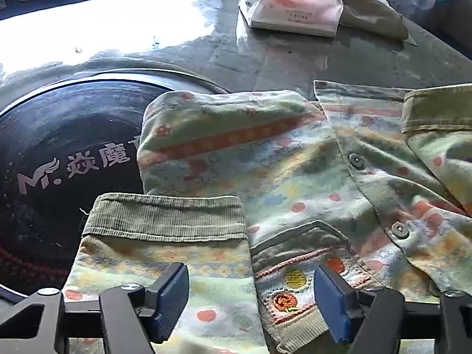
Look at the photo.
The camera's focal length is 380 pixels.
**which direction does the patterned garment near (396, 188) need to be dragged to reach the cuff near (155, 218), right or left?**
left

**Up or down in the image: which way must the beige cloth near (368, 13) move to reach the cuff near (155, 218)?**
down

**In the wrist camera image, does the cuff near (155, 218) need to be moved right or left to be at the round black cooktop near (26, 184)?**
left

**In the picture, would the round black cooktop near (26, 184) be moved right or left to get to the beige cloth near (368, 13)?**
right

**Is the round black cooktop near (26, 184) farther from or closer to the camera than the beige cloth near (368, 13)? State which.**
closer

